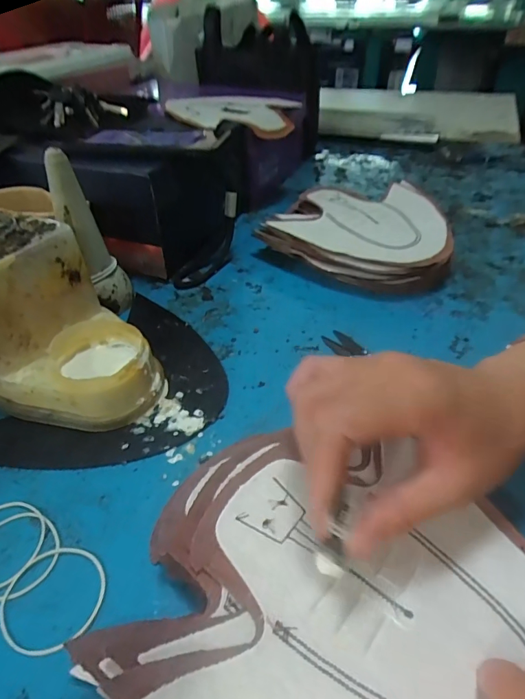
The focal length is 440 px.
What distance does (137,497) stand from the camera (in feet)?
0.907

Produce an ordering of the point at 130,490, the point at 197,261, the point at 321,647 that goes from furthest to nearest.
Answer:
the point at 197,261 → the point at 130,490 → the point at 321,647

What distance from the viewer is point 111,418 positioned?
0.312 m

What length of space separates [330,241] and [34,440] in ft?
1.071

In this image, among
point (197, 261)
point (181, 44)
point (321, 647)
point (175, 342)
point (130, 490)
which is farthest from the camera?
point (181, 44)

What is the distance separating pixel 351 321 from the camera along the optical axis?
41.4 centimetres

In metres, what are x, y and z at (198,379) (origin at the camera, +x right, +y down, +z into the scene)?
(-0.052, 0.024, 0.355)

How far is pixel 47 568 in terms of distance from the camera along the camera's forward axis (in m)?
0.244

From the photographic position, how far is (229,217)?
19.20 inches

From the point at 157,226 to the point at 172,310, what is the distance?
86 millimetres

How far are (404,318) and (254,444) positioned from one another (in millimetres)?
223

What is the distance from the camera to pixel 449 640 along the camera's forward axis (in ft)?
0.610

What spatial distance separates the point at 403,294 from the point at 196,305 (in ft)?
0.684

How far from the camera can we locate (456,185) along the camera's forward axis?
0.686 metres

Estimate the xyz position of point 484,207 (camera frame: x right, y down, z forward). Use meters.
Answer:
(0.313, -0.201, 0.617)

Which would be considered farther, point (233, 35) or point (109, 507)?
point (233, 35)

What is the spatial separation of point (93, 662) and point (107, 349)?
0.727 feet

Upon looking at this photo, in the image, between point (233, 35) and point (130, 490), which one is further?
point (233, 35)

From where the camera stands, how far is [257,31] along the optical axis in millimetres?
732

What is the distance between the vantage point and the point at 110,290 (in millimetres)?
417

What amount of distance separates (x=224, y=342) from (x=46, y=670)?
0.253 metres

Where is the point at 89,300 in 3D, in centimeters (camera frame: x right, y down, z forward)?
(-14.3, -4.1, 36.1)

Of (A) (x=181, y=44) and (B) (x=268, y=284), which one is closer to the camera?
(B) (x=268, y=284)
